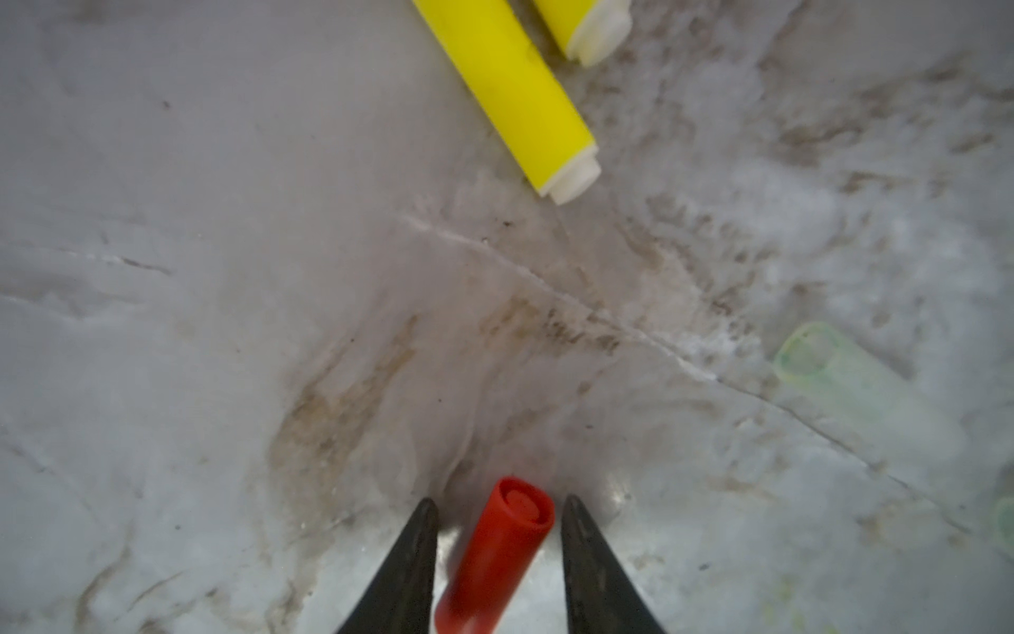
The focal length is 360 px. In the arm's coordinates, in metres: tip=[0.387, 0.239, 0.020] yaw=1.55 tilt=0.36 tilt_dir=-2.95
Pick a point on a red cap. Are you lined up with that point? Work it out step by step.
Red cap: pixel (515, 522)
Where the gripper would land: (495, 516)
Error right in the image: about 0.006 m
Error up in the image: about 0.005 m
Image right, in the arm's axes = (cos(yaw), sin(yaw)) = (cos(1.55), sin(1.55)) = (0.021, 1.000)
Image up, in the arm's axes = (-sin(yaw), cos(yaw)) = (-1.000, 0.021)
Move = error right * image right + error up * image up = 0.006 * (0.021, 1.000) + 0.005 * (-1.000, 0.021) = (-0.005, 0.006) m
Target = tip + move = (0.387, 0.239) + (-0.005, 0.006) = (0.382, 0.245) m
Length of the move = sqrt((-0.005)^2 + 0.006^2) = 0.008 m
Lined up (within 0.02 m)? 0.008 < 0.02, so yes
